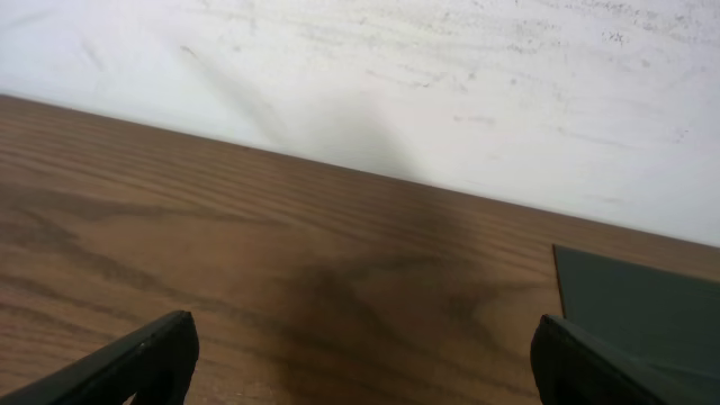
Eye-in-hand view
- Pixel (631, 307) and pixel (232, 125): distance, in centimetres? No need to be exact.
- Approximately 35cm
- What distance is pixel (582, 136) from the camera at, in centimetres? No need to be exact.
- Approximately 28cm
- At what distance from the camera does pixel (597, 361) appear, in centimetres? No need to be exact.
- Approximately 7cm
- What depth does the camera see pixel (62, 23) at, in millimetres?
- Approximately 279mm
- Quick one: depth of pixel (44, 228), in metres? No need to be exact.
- Approximately 0.23m
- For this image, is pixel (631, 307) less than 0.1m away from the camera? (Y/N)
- N
